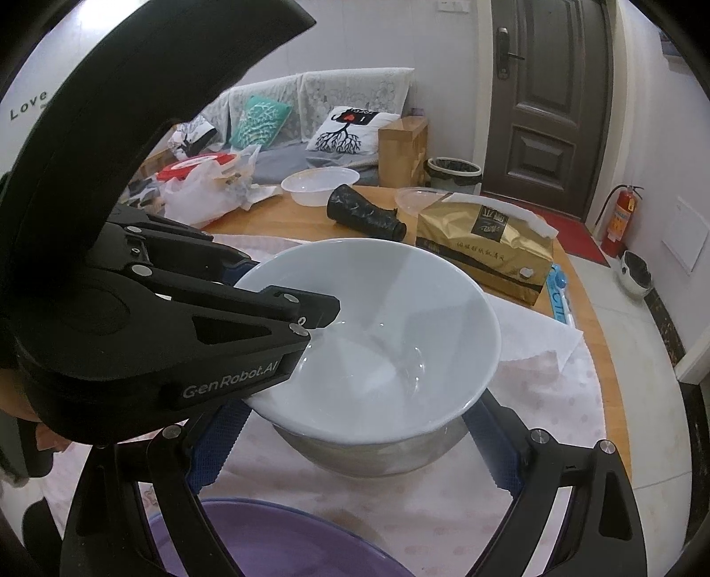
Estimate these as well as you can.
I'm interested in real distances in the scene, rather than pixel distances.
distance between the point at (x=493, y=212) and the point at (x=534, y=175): 176 centimeters
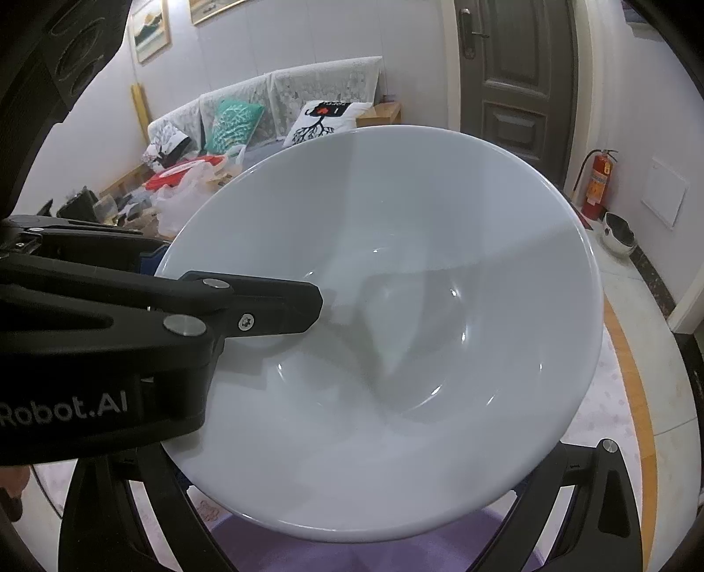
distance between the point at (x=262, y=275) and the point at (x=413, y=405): 7 centimeters
